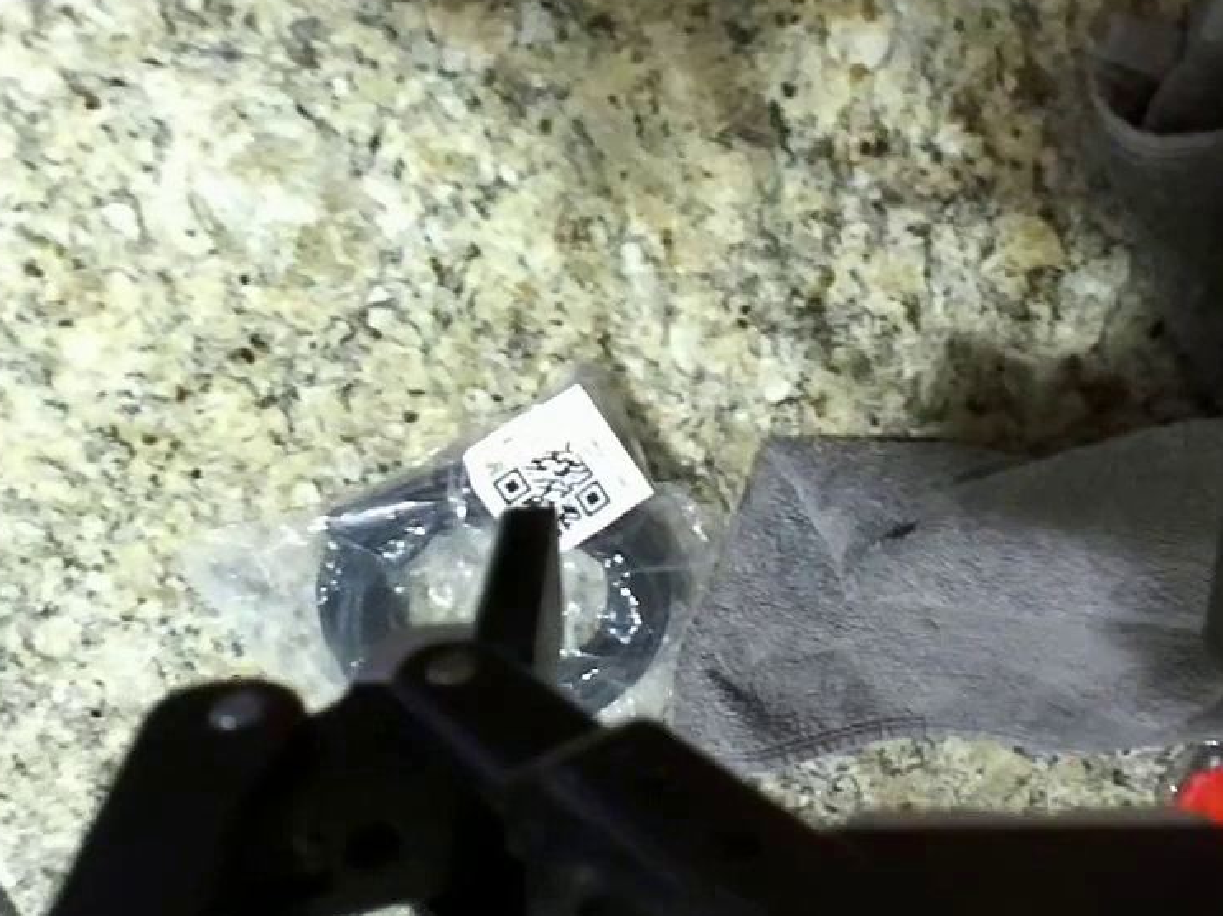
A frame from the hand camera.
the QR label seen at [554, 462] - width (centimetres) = 4.9
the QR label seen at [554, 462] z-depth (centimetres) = 41.7
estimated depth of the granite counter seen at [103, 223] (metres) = 0.397
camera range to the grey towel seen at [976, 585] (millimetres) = 383
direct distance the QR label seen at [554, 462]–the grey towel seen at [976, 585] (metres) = 0.146
